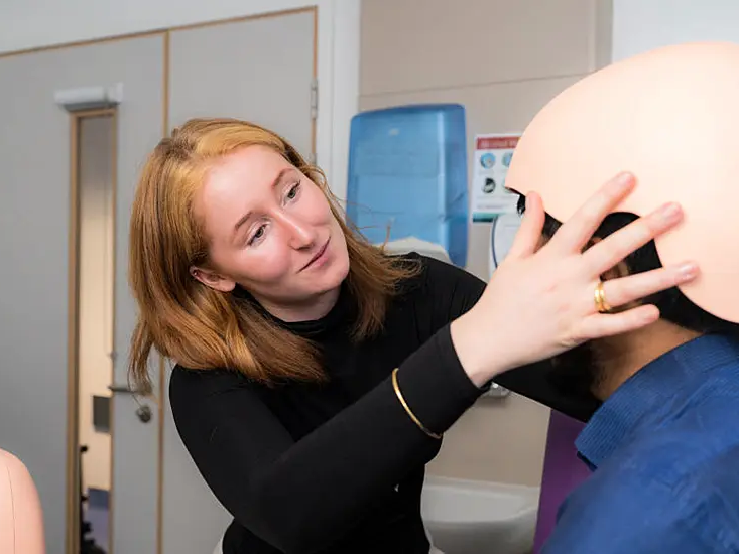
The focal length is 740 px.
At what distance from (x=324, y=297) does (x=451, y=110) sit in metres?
0.98

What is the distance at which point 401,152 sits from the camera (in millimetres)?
1998

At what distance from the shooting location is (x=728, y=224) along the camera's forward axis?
659 mm

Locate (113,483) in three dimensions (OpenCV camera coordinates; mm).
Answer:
(-895, 724, 2566)

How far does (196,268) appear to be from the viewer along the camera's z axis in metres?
1.10

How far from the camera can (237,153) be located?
102cm

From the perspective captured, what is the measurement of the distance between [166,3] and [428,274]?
1.68 m

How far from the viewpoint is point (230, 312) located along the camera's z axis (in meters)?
1.12

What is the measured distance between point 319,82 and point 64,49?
3.43 ft

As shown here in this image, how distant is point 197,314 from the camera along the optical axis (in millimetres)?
1110

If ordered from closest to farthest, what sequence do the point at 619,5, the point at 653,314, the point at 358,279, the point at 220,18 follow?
the point at 653,314
the point at 358,279
the point at 619,5
the point at 220,18

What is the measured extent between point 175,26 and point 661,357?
2128 millimetres

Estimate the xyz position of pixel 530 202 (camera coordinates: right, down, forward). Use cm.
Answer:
(16, -7, 72)

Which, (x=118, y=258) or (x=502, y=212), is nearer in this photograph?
(x=502, y=212)

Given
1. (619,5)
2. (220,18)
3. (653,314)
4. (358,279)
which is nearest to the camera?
(653,314)

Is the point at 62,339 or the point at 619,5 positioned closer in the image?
the point at 619,5

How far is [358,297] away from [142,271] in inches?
13.3

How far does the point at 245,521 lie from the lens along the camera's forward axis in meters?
0.84

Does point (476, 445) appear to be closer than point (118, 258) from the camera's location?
Yes

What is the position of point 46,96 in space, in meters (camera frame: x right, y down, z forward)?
(-1.17, -0.66, 2.65)

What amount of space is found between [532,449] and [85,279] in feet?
5.44

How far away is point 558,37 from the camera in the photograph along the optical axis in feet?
6.10

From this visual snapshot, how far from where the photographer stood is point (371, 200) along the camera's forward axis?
6.64ft
